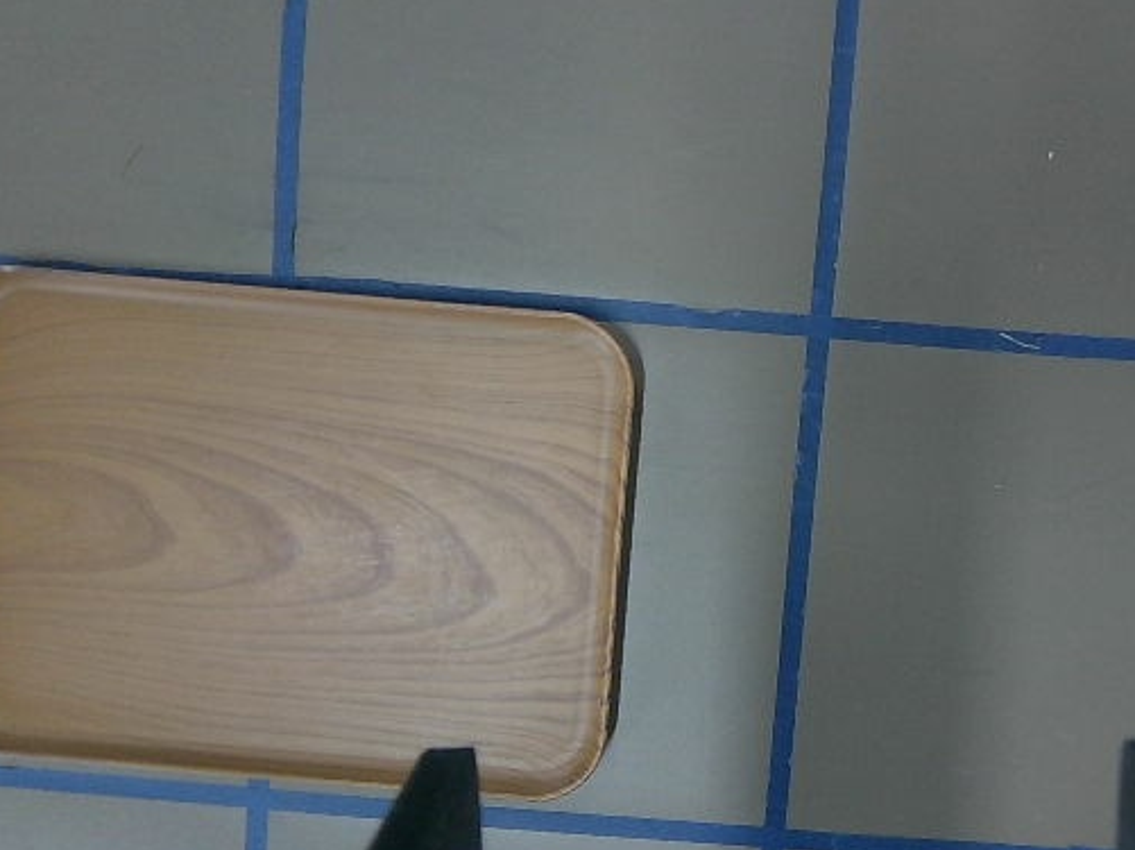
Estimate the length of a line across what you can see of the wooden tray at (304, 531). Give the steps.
Physical span ≈ 22.5 cm
Edge pixels: (272, 772), (312, 294)
Apparent span = √((312 - 272)² + (772 - 294)²) = 480 px
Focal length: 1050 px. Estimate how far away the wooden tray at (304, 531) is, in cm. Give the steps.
Depth = focal length · physical span / apparent span = 1050 · 22.5 / 480 = 49.2 cm
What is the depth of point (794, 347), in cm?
47.9
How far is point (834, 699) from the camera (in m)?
0.490
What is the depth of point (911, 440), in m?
0.482
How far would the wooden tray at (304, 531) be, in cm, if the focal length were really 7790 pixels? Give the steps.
Depth = focal length · physical span / apparent span = 7790 · 22.5 / 480 = 365.2 cm
